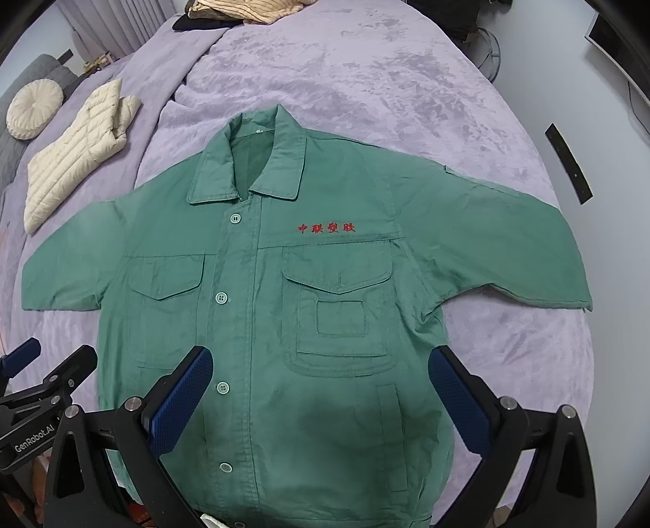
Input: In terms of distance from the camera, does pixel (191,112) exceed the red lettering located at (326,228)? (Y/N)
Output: Y
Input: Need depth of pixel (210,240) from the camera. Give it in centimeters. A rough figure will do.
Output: 33 cm
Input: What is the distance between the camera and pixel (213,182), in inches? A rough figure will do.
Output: 14 in
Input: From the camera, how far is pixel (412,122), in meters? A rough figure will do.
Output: 0.38 m
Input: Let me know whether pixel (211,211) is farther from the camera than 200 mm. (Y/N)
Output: Y
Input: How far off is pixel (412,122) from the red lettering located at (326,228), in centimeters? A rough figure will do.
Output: 26 cm
